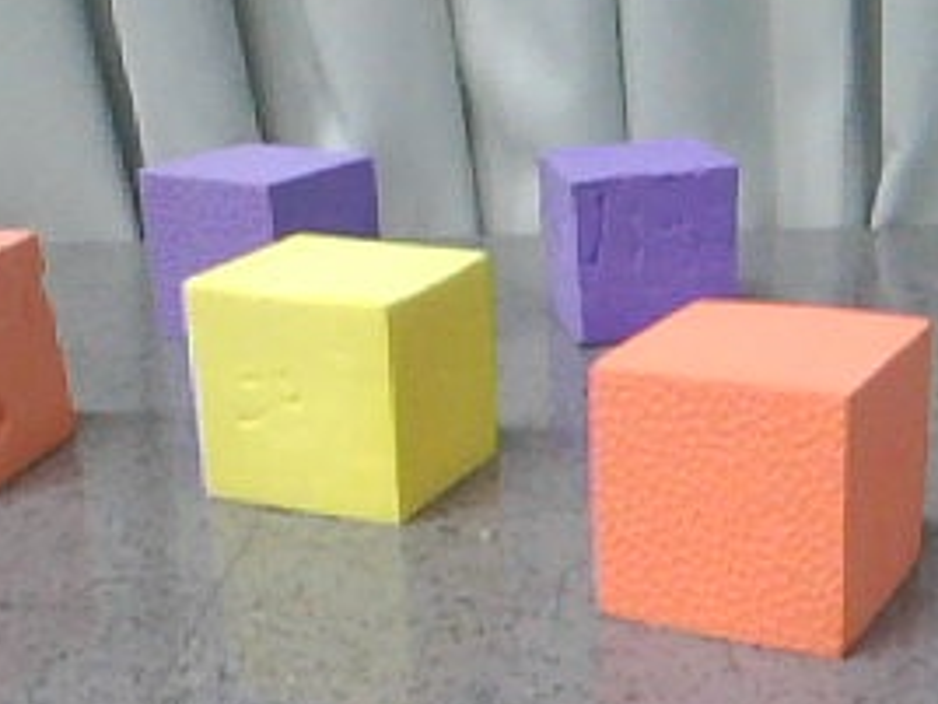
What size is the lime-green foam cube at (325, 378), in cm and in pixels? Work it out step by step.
Real span ≈ 8.3 cm
Edge pixels: (194, 378), (495, 378)
Span in pixels = 495 - 194 = 301 px
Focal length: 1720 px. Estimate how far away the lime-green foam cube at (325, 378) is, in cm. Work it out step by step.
Depth = focal length × real span / span in pixels = 1720 × 8.3 / 301 = 47.4 cm
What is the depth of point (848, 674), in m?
0.366
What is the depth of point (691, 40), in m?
0.729
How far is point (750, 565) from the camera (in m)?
0.373
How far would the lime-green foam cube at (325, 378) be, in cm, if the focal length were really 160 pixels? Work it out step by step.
Depth = focal length × real span / span in pixels = 160 × 8.3 / 301 = 4.4 cm
